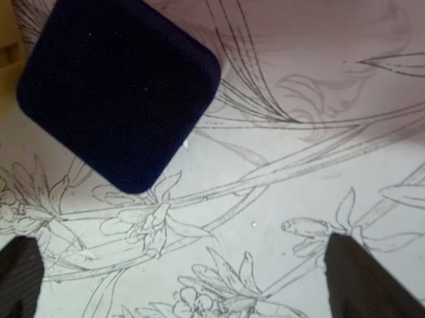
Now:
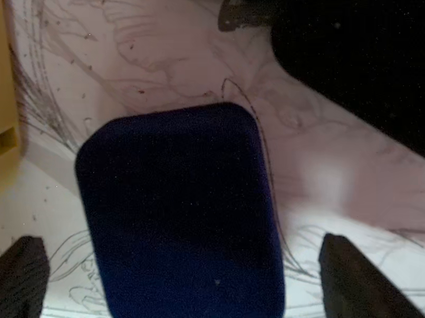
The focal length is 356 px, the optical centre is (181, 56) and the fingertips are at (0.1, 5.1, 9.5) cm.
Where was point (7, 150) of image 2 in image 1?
[14, 62]
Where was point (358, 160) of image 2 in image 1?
[322, 5]
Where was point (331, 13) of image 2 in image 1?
out of view
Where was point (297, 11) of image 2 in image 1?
out of view
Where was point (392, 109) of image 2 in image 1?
out of view
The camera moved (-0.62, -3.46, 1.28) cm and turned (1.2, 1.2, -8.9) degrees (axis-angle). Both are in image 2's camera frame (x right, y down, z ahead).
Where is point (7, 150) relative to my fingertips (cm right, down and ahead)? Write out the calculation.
In image 1: (14, 62)
Lens distortion: small
Without the rotation = (14, 62) rotated by (-1.2, -1.2, 8.9) degrees = (5, 43)
Shift in y = 43 - 150 = -107 px
Pixels from centre = 43 - 56 = -13 px
Depth = (focal length * move down - pixels from centre * move ahead) / shift = (356 * (-3.46) - (-13) * 1.28) / (-107) = (-1231.76 - (-16.64)) / (-107) = -1215.12 / (-107) = 11.4 cm
Right of the camera: about -5.5 cm
Down from the camera: about 2.8 cm
Offset = (right, down, depth) - fingertips = (-5.5, 2.8, 11.4) - (0.1, 5.1, 9.5) = (-5.6, -2.3, 1.9) cm
Between the fingers? no
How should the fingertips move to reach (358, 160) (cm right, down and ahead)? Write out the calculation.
In image 1: (322, 5)
Lens distortion: small, but non-square pixels can throw off triangulation
Depth: about 10.3 cm
Right of the camera: about 5.1 cm
Down from the camera: about 2.8 cm
Offset = (right, down, depth) - fingertips = (5.1, 2.8, 10.3) - (0.1, 5.1, 9.5) = (5.0, -2.3, 0.8) cm
Between the fingers? no
